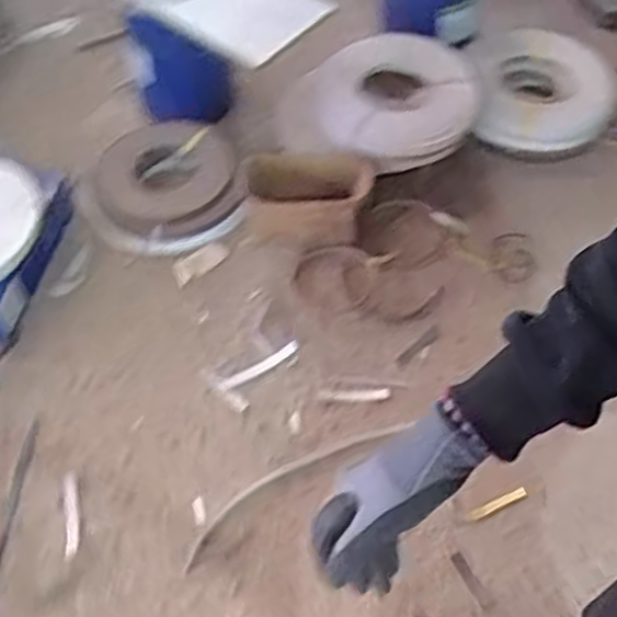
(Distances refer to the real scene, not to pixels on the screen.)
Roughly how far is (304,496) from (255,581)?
0.612 feet

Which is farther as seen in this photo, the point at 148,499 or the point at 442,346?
the point at 442,346

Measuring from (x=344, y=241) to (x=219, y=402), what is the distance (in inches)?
19.34

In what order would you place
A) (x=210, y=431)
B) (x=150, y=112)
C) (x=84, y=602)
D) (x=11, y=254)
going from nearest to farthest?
(x=84, y=602) < (x=210, y=431) < (x=11, y=254) < (x=150, y=112)

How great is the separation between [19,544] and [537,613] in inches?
38.44

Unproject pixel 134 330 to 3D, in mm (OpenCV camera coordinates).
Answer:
(-403, 50, 1819)

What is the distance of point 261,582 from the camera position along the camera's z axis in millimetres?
1470

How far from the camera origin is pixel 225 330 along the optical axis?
1.815 metres

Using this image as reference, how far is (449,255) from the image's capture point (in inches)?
74.74

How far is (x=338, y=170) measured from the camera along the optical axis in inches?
73.95

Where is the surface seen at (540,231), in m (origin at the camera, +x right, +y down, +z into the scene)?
(0.577, -0.191, 1.923)

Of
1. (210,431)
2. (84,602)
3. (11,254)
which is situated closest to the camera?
(84,602)

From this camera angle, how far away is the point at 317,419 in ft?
5.464

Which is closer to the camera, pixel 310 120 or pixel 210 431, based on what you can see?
pixel 210 431

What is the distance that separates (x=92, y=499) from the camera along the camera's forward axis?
1558 mm

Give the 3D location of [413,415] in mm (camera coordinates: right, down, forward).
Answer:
(224, 227, 1665)

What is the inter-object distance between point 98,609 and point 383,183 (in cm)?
111.5

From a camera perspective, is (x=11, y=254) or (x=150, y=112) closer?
(x=11, y=254)

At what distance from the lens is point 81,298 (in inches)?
73.55

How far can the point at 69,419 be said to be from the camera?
5.561 feet

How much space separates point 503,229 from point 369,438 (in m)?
0.647

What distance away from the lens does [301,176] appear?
1.860 metres

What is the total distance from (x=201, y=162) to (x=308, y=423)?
0.784m
